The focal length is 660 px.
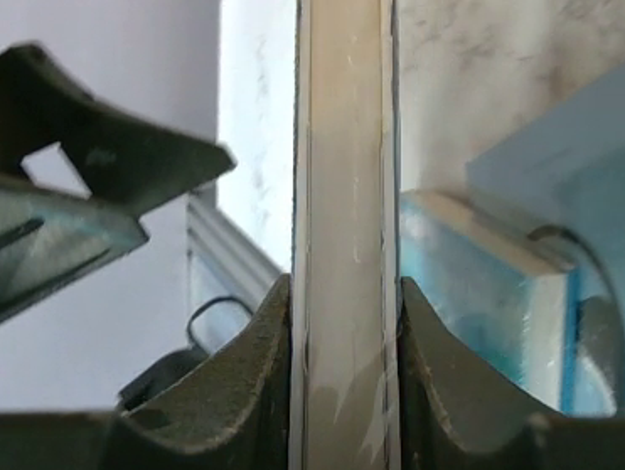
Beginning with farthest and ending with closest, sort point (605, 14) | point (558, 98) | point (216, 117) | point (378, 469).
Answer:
1. point (216, 117)
2. point (558, 98)
3. point (605, 14)
4. point (378, 469)

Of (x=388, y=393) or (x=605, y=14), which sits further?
(x=605, y=14)

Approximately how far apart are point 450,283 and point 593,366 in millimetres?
82

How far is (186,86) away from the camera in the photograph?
0.696 m

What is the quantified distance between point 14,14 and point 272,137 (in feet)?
0.842

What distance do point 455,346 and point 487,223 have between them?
0.223 metres

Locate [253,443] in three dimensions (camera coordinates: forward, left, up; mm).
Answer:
(77, 7, -24)

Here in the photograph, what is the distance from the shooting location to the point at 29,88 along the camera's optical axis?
320 mm

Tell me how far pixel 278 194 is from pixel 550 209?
1.075 feet

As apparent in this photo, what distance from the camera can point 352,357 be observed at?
0.361 feet

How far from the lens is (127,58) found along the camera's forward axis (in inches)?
25.74

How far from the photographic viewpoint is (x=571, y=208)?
25.2 centimetres

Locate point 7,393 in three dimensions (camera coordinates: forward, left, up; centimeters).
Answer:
(75.4, 33.3, -17.3)

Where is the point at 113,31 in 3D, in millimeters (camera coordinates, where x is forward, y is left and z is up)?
(636, 191, 197)

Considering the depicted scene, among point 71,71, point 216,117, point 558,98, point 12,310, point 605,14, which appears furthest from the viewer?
point 216,117

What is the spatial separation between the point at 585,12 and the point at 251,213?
399 mm

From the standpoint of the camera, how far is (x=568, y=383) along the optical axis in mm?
260

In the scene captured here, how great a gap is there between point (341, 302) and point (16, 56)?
0.875ft

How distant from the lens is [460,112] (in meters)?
0.357

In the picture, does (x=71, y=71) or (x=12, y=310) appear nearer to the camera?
(x=12, y=310)

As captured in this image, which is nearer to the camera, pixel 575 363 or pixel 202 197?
pixel 575 363

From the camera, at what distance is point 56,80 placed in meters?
0.318

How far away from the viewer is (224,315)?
0.725 metres
